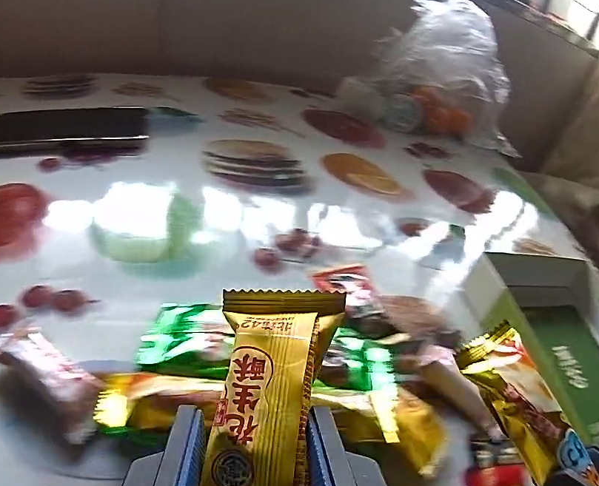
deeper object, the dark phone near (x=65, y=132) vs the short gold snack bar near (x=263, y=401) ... the dark phone
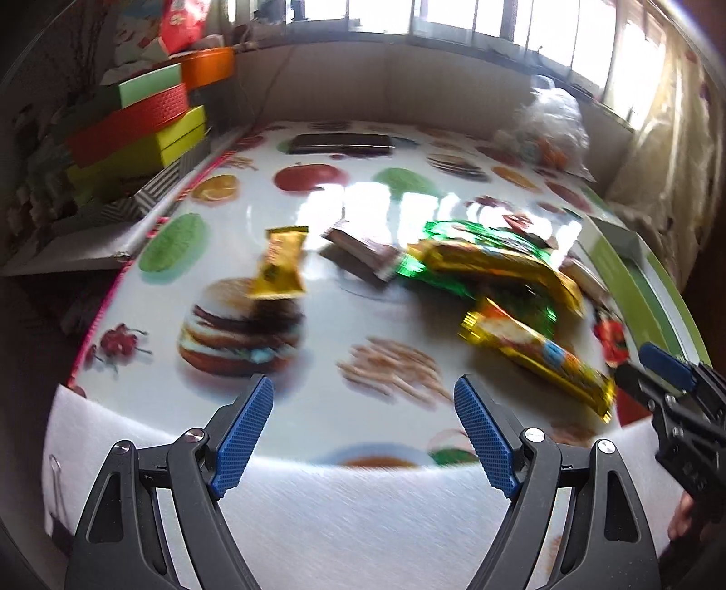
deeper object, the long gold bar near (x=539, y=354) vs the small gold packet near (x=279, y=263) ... the small gold packet
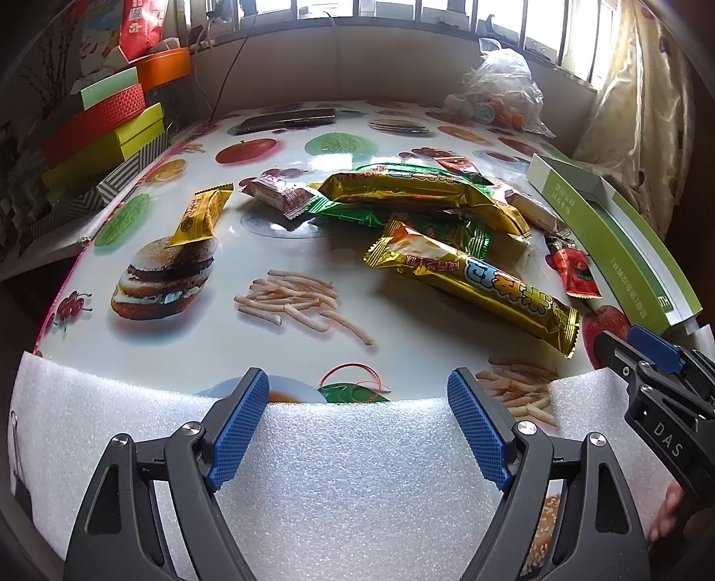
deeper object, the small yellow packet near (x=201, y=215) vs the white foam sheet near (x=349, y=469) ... the small yellow packet
